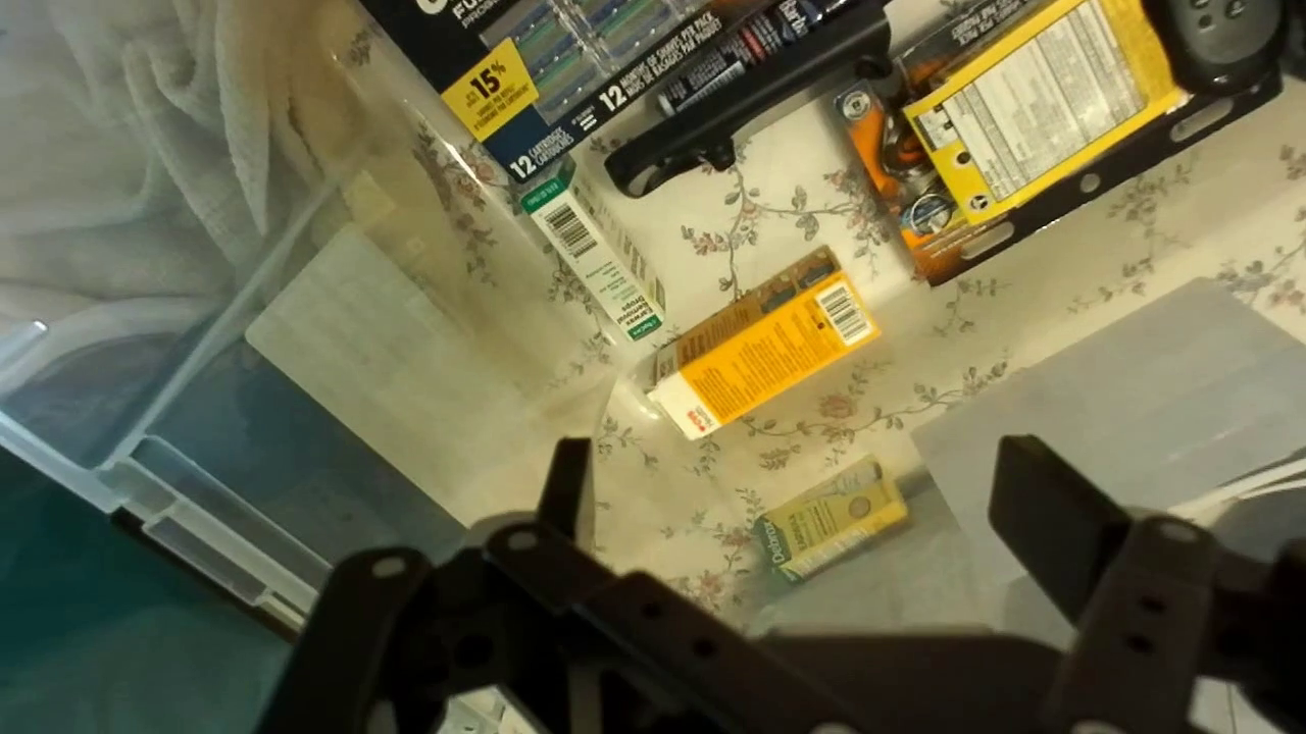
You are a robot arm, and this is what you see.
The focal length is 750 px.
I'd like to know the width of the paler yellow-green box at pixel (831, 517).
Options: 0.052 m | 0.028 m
0.052 m
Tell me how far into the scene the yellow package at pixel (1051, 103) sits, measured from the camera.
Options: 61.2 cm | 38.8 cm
38.8 cm
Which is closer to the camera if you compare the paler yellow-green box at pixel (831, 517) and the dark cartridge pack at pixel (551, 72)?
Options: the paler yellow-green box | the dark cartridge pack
the dark cartridge pack
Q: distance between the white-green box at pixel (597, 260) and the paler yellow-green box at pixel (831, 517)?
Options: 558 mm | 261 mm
261 mm
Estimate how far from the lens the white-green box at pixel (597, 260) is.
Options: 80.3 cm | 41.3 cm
41.3 cm
